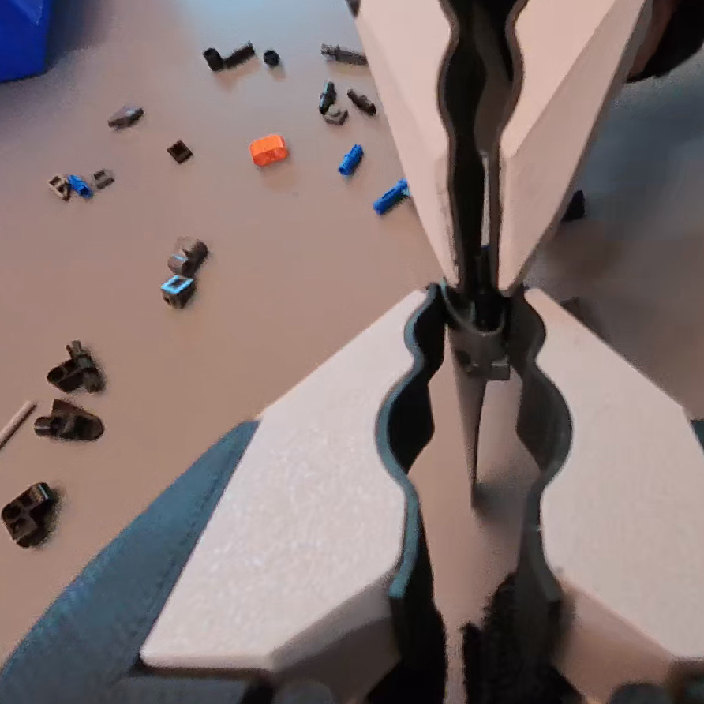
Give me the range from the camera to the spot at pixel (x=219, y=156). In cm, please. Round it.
30
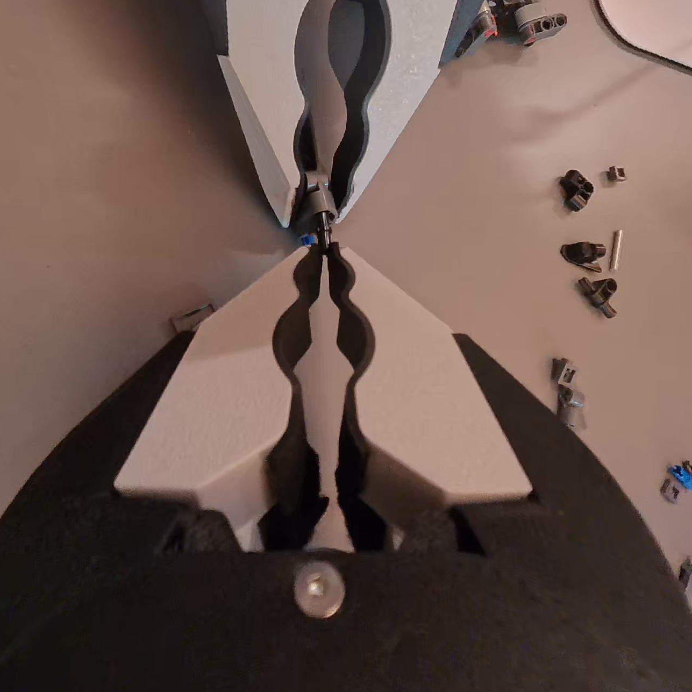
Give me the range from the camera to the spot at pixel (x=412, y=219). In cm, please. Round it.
19
